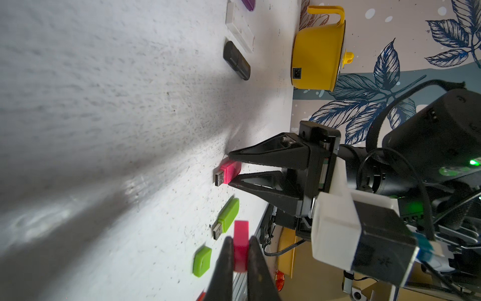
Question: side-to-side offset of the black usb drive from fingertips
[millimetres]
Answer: 6 mm to the left

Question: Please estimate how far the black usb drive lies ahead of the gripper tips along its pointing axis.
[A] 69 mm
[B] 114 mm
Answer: [B] 114 mm

